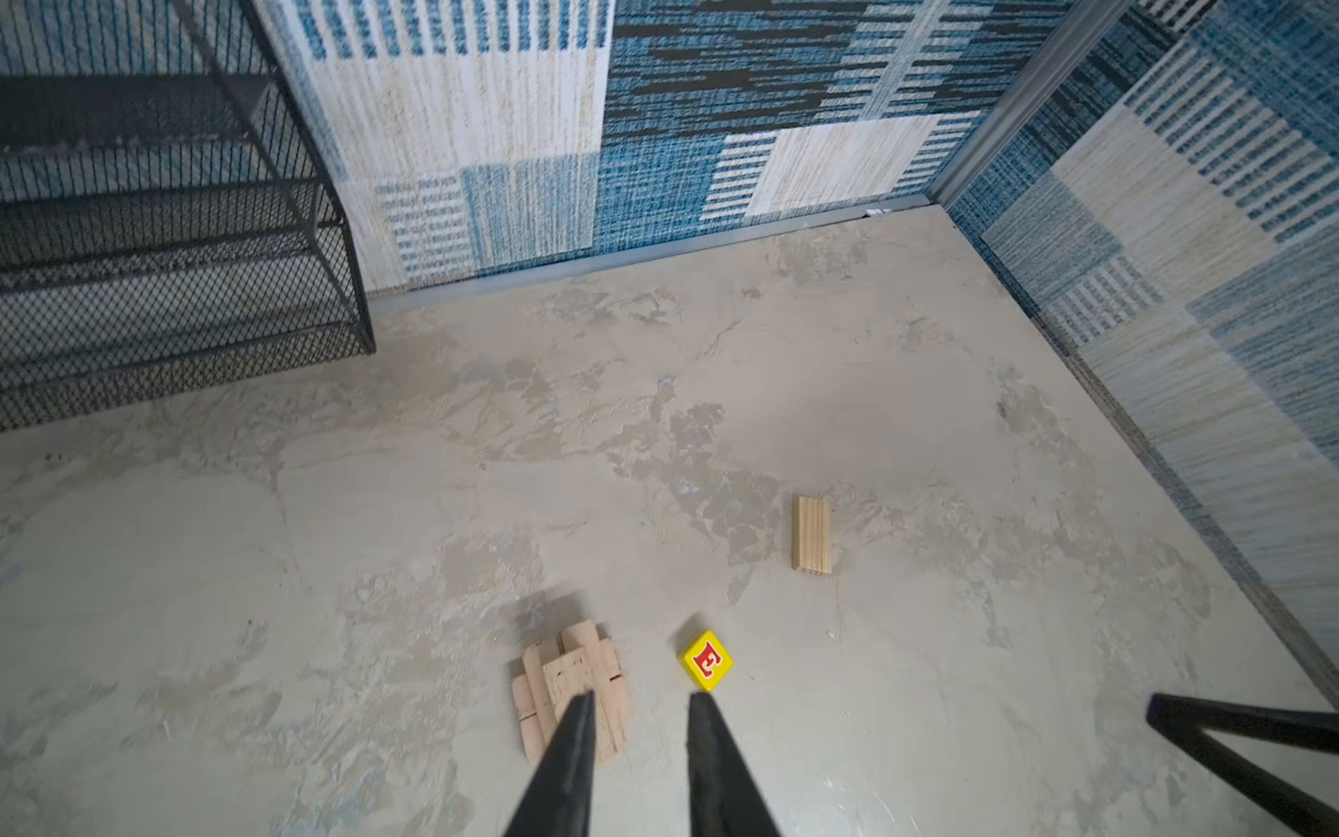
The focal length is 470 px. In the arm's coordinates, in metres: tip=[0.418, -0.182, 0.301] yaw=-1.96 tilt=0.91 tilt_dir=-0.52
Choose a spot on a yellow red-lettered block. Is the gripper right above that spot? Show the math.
Yellow red-lettered block: pixel (704, 658)
Going straight down, the gripper lands at: (579, 648)
Gap right in the image ≈ 0.094 m
Gap up in the image ≈ -0.009 m
Image right, in the arm's axes = (cos(yaw), sin(yaw)) = (cos(-1.96), sin(-1.96)) = (-0.379, -0.925)
Image up, in the arm's axes = (-sin(yaw), cos(yaw)) = (0.925, -0.379)
Move = gap right × image right + gap up × image up = 0.094 × (-0.379, -0.925) + (-0.009) × (0.925, -0.379) = (-0.044, -0.084) m
Target = tip + move = (0.418, -0.182) + (-0.044, -0.084) = (0.374, -0.266) m
Length of the move = √((-0.044)² + (-0.084)²) = 0.095 m
Lined up (within 0.02 m)? 0.095 ≥ 0.02, so no
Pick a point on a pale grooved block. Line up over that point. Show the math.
Pale grooved block: pixel (811, 547)
Going straight down, the gripper lands at: (579, 648)
Gap right in the image ≈ 0.201 m
Gap up in the image ≈ 0.069 m
Image right, in the arm's axes = (cos(yaw), sin(yaw)) = (cos(-1.96), sin(-1.96)) = (-0.379, -0.925)
Image up, in the arm's axes = (-sin(yaw), cos(yaw)) = (0.925, -0.379)
Move = gap right × image right + gap up × image up = 0.201 × (-0.379, -0.925) + 0.069 × (0.925, -0.379) = (-0.012, -0.212) m
Target = tip + move = (0.418, -0.182) + (-0.012, -0.212) = (0.406, -0.394) m
Length of the move = √((-0.012)² + (-0.212)²) = 0.212 m
Lined up before the move (within 0.02 m)? 0.212 ≥ 0.02, so no
